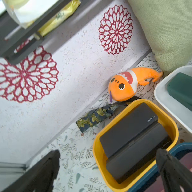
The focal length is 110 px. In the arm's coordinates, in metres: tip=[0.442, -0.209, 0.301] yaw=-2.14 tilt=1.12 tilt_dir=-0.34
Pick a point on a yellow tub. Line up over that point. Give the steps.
Yellow tub: at (97, 154)
Spot straight below the gripper: (150, 167)
Gap right in the image ≈ -0.154 m
Gap up in the image ≈ 0.035 m
Image right, in the arm's axes = (cos(yaw), sin(yaw)) = (cos(-2.14), sin(-2.14)) = (-0.539, -0.842)
Image up, in the arm's axes = (-sin(yaw), cos(yaw)) = (0.842, -0.539)
Move = gap right × image right + gap up × image up = -0.154 × (-0.539, -0.842) + 0.035 × (0.842, -0.539) = (0.112, 0.111) m
Goal = tip + move = (0.442, -0.209) + (0.112, 0.111) = (0.554, -0.098) m
Length of the move = √(0.112² + 0.111²) = 0.158 m
Lined up to begin with (within 0.02 m)? 0.158 ≥ 0.02, so no
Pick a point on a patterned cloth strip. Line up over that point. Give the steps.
Patterned cloth strip: at (97, 114)
Spot straight below the gripper: (150, 167)
Gap right in the image ≈ -0.172 m
Gap up in the image ≈ 0.172 m
Image right, in the arm's axes = (cos(yaw), sin(yaw)) = (cos(-2.14), sin(-2.14)) = (-0.539, -0.842)
Image up, in the arm's axes = (-sin(yaw), cos(yaw)) = (0.842, -0.539)
Move = gap right × image right + gap up × image up = -0.172 × (-0.539, -0.842) + 0.172 × (0.842, -0.539) = (0.238, 0.052) m
Goal = tip + move = (0.442, -0.209) + (0.238, 0.052) = (0.680, -0.157) m
Length of the move = √(0.238² + 0.052²) = 0.244 m
Lined up to begin with (within 0.02 m)? 0.244 ≥ 0.02, so no
